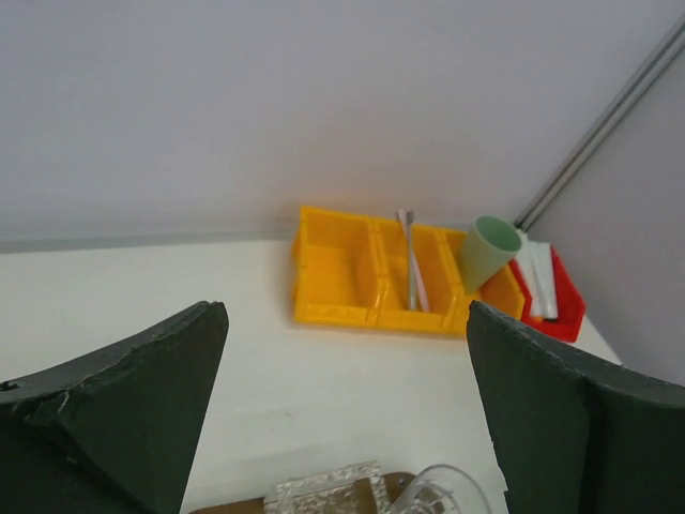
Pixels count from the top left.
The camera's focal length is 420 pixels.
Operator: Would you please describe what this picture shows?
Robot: Between two dark gripper fingers, a white tabletop holds a row of yellow bins, a red bin and a pale green cup near the wall, with a clear glass-like object and a clear textured item on something brown in the foreground.
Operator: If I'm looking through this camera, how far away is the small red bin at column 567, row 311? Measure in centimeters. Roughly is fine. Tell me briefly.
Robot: Maybe 72 cm.
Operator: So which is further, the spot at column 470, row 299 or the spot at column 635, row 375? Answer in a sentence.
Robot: The spot at column 470, row 299 is further away.
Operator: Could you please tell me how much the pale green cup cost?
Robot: I'm sorry, but the price of the pale green cup can't be told from the photo.
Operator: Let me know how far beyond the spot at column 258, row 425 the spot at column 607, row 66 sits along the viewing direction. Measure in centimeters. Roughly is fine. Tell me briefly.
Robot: Approximately 19 cm.
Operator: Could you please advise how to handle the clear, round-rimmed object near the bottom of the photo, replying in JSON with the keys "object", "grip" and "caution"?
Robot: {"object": "clear round-rimmed object", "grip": "Close the fingers gently and evenly on opposite sides", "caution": "It may be fragile, so please use light force and avoid knocking the items beside it"}
